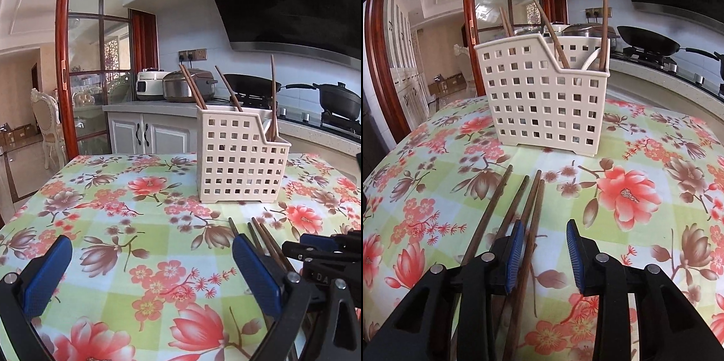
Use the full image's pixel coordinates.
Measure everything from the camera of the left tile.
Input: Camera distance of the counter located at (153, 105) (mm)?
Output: It's 961mm away.
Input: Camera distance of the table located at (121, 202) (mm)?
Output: It's 317mm away.
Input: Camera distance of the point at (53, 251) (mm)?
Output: It's 79mm away.
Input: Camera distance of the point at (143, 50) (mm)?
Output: It's 1419mm away.
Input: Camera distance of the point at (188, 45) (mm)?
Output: It's 1263mm away.
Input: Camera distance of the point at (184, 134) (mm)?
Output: It's 912mm away.
